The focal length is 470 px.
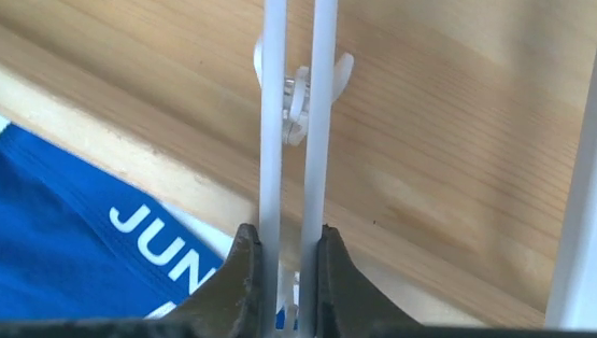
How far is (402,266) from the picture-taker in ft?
0.538

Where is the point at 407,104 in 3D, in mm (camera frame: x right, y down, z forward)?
(44, -26, 189)

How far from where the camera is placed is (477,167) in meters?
0.193

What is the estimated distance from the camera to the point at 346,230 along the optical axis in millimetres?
168

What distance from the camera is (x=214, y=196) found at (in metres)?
0.153

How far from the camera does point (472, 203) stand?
0.644 ft

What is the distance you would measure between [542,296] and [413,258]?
2.83 inches

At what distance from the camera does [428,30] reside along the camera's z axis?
0.183 meters

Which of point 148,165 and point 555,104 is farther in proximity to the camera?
point 555,104

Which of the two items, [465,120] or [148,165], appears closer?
[148,165]

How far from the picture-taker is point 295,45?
0.607 ft

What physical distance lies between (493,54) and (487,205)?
6.2 cm

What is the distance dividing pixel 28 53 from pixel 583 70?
21.0 cm

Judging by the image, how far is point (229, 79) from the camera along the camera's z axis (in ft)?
0.628

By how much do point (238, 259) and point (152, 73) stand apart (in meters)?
0.112

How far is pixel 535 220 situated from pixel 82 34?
0.204m

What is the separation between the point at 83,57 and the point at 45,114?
0.166ft

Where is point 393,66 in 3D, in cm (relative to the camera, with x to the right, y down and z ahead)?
(3.8, -4.1, 18.6)

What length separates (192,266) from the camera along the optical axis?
0.688 feet

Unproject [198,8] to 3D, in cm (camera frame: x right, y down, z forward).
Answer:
(-4.0, -6.4, 18.6)
